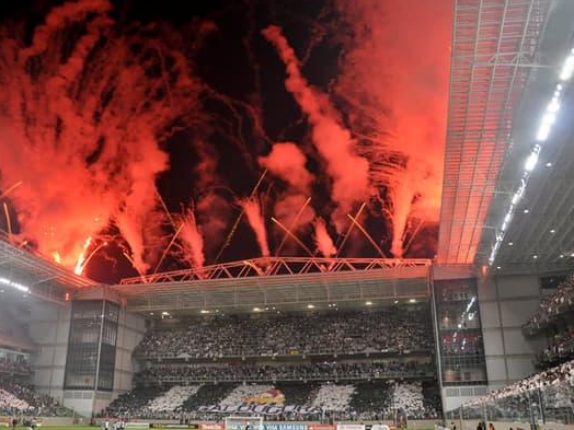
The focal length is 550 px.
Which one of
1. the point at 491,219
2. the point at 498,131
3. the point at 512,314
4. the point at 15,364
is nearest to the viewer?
the point at 498,131

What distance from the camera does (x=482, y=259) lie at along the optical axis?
59497mm

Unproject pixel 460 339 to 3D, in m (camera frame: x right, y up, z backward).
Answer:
(19.43, -14.00, -62.53)

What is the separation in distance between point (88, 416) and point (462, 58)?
62.6m

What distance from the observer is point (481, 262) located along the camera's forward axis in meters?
60.2

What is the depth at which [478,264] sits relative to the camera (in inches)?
2418

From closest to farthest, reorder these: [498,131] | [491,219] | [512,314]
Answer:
[498,131], [491,219], [512,314]

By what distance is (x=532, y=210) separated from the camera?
43.2 meters

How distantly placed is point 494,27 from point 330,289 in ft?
165

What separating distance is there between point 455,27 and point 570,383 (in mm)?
18086

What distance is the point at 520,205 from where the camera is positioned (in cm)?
4175

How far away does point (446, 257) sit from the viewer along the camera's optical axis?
62.0 metres

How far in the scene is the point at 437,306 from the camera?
6446 cm

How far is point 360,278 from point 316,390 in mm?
18018

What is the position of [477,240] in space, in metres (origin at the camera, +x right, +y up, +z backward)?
(18.91, -2.52, -55.76)

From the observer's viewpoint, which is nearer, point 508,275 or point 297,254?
point 508,275

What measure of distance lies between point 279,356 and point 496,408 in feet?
178

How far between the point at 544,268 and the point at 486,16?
40.9 meters

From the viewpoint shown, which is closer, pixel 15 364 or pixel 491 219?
pixel 491 219

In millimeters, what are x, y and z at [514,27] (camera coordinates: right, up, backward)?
(11117, 9169, -27554)

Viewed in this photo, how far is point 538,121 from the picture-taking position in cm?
3193

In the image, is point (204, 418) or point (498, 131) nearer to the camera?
point (498, 131)

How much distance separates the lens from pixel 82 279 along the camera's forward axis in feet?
238
